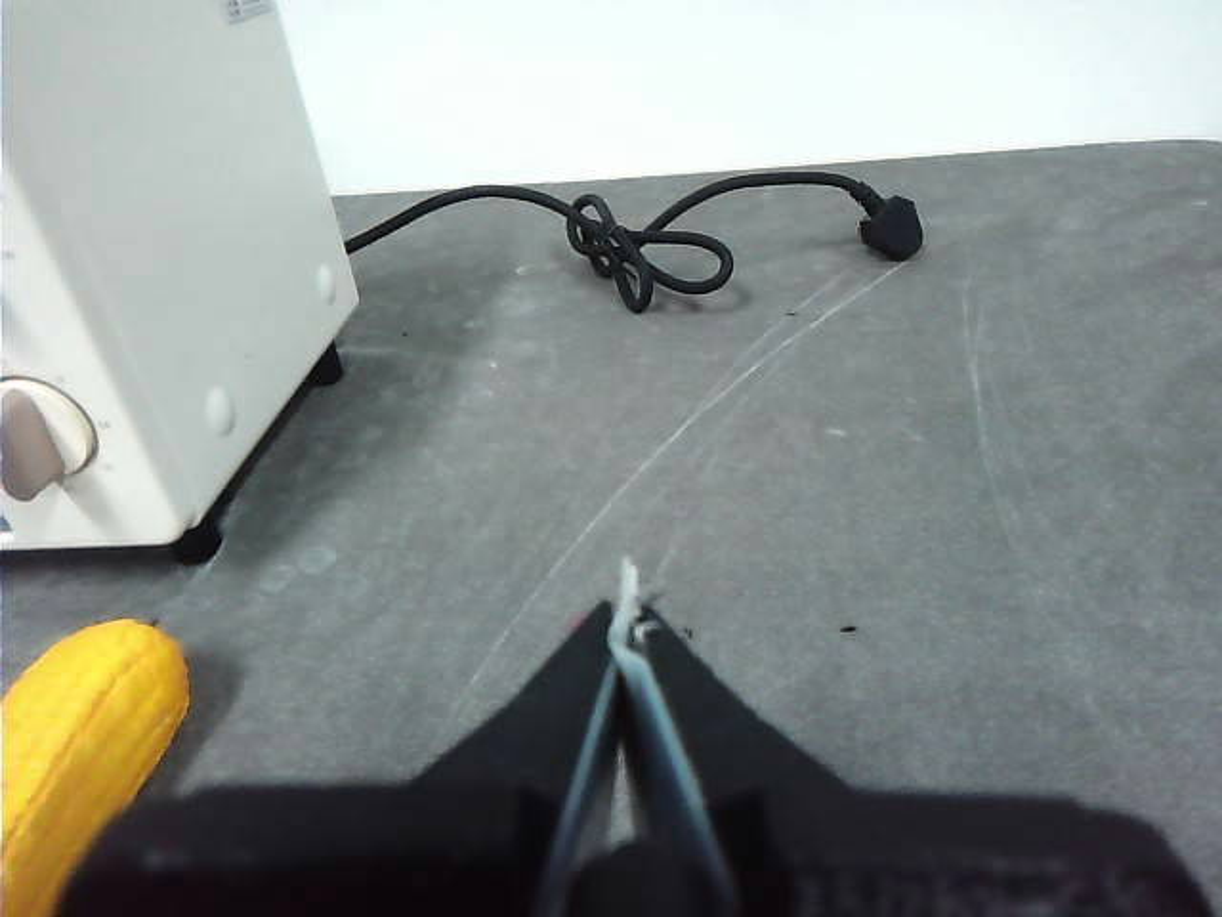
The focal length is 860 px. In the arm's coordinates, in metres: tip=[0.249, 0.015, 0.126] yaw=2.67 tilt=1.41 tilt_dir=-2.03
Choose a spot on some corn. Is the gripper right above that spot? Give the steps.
Corn: pixel (96, 711)
Spot straight below the gripper: below the image
Offset right in the image ≈ -0.149 m
Offset up in the image ≈ 0.065 m
Image right, in the arm's axes = (cos(yaw), sin(yaw)) = (cos(2.67), sin(2.67)) = (-0.891, 0.454)
Image up, in the arm's axes = (-sin(yaw), cos(yaw)) = (-0.454, -0.891)
Move = offset right × image right + offset up × image up = -0.149 × (-0.891, 0.454) + 0.065 × (-0.454, -0.891) = (0.103, -0.126) m
Goal = tip + move = (0.249, 0.015) + (0.103, -0.126) = (0.352, -0.111) m
Distance to move = √(0.103² + (-0.126)²) = 0.163 m
Lined up (within 0.02 m)? 0.163 ≥ 0.02, so no
